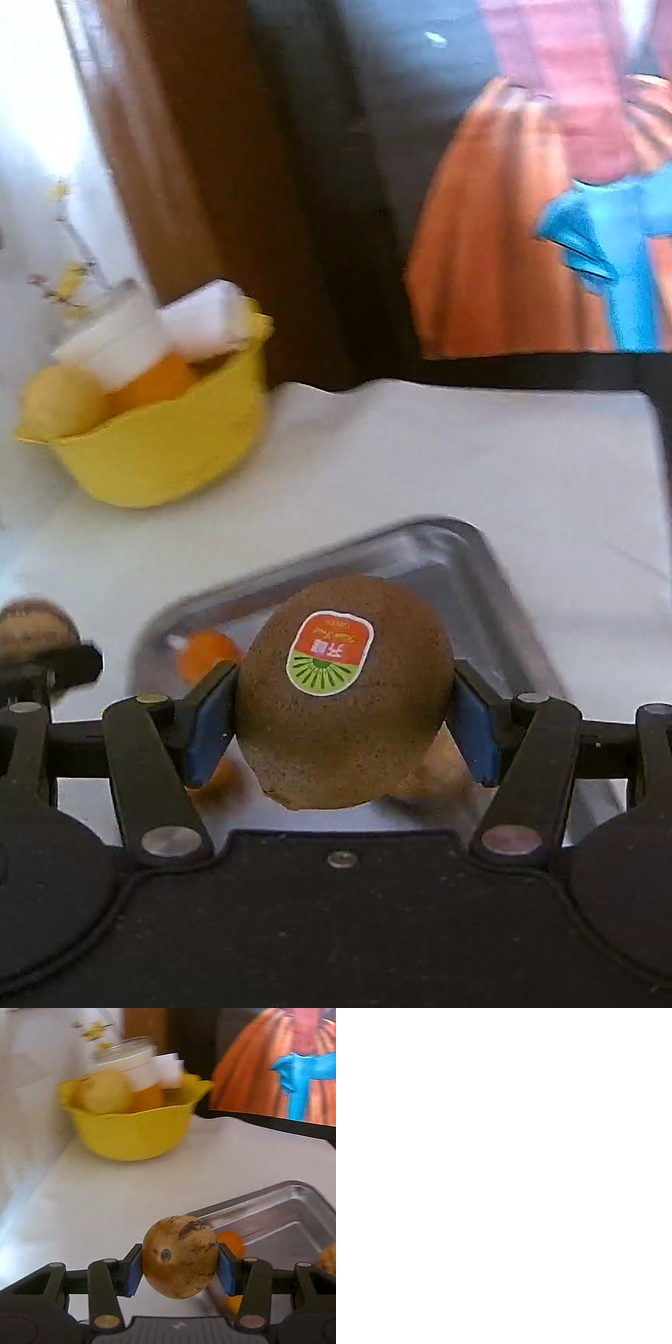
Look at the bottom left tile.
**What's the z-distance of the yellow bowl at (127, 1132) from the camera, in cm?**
27.6

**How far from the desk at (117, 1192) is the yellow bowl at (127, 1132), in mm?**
75

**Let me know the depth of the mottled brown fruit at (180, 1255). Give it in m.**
0.125

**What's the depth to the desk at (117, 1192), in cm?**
30.0

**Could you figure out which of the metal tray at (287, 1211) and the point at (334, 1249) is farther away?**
metal tray at (287, 1211)

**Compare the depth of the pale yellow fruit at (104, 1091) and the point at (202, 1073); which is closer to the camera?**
pale yellow fruit at (104, 1091)

